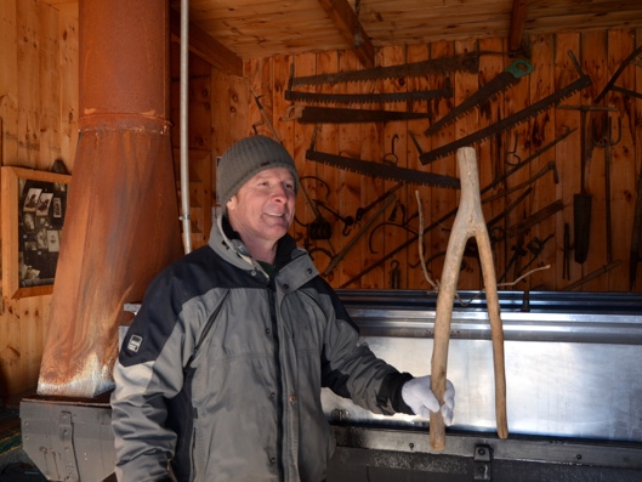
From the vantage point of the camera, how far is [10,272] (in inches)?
131

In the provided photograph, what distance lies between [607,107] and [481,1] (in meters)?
1.31

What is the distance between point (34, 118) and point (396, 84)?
2.72 m

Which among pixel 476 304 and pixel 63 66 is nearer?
pixel 476 304

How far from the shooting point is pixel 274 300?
160 cm

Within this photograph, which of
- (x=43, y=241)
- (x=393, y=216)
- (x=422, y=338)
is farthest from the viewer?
(x=393, y=216)

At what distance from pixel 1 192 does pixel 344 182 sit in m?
2.54

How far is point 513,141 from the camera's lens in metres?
4.39

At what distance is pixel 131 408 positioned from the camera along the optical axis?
4.63 feet

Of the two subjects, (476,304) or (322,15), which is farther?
(322,15)

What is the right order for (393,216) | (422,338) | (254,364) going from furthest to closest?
(393,216)
(422,338)
(254,364)

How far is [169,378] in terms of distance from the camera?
1452 millimetres

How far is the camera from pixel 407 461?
6.50 ft

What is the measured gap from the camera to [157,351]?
4.69ft

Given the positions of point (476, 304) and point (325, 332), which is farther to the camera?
point (476, 304)

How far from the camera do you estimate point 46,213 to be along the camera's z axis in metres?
3.64

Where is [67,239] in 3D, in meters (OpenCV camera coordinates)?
(-0.92, 0.00, 2.06)

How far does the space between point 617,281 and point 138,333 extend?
385 cm

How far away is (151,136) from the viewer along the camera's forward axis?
212 cm

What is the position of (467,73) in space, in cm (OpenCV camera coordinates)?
(117, -134, 448)

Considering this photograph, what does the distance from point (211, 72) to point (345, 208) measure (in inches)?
67.8

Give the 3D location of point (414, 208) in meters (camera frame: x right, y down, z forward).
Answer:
(0.76, -0.27, 4.57)

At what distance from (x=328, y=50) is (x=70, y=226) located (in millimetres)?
3303
